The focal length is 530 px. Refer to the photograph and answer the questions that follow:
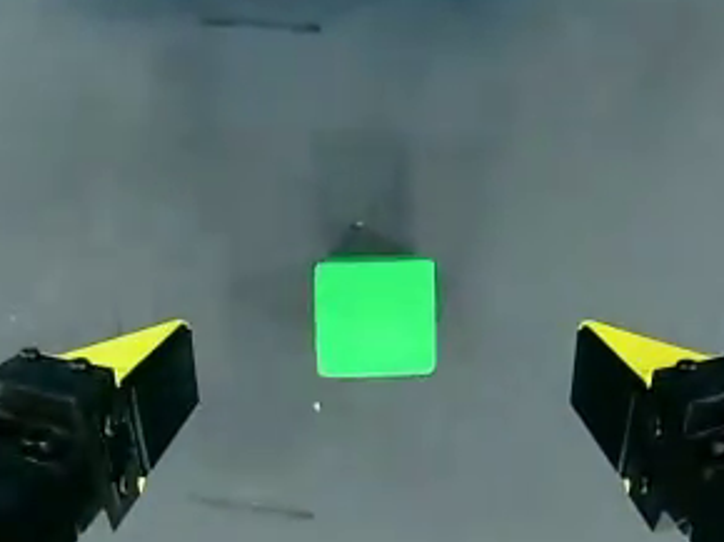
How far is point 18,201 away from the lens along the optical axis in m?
0.157

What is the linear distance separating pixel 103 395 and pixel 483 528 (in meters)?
0.131

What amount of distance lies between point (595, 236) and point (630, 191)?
0.062 ft

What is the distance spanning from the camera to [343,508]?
0.160 meters

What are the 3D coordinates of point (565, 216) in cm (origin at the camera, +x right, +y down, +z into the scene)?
(6.1, -1.5, 15.2)

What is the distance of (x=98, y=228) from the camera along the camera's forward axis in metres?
0.156

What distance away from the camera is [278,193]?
154mm

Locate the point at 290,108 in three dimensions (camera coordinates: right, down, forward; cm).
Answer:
(-2.2, -4.8, 15.2)

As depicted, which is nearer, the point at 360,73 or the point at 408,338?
the point at 408,338

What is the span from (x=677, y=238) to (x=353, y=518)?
0.454 ft

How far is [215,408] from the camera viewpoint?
159mm

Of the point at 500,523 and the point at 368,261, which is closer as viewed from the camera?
the point at 368,261

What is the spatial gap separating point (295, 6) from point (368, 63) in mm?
31

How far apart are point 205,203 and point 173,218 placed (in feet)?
0.038

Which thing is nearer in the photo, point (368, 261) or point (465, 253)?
point (368, 261)

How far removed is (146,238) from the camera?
156 mm

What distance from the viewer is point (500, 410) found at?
0.512 feet

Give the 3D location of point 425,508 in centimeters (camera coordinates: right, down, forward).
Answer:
(1.8, 7.8, 15.9)

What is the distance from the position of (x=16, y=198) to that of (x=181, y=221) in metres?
0.067

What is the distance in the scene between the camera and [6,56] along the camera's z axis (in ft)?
0.502

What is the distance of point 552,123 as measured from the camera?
0.150 metres
